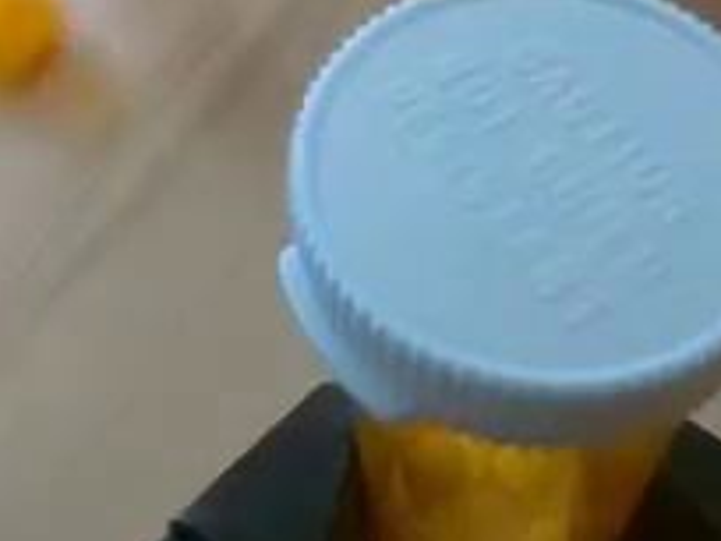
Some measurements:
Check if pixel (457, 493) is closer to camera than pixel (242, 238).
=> Yes.
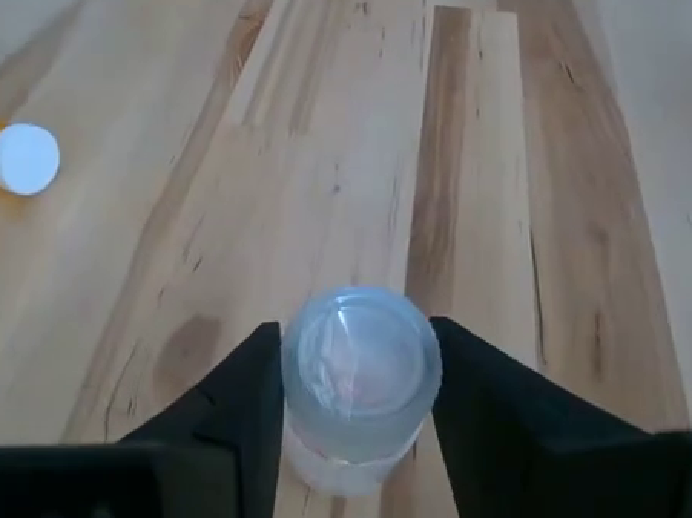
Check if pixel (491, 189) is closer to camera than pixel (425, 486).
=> No.
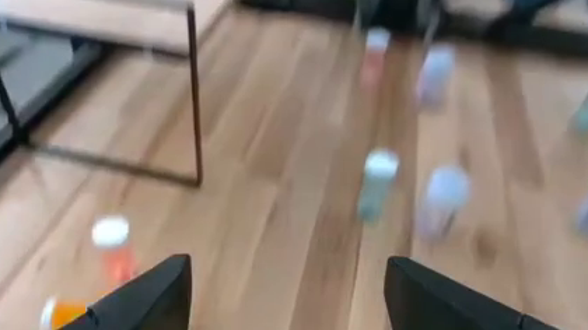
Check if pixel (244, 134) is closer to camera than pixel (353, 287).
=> No.
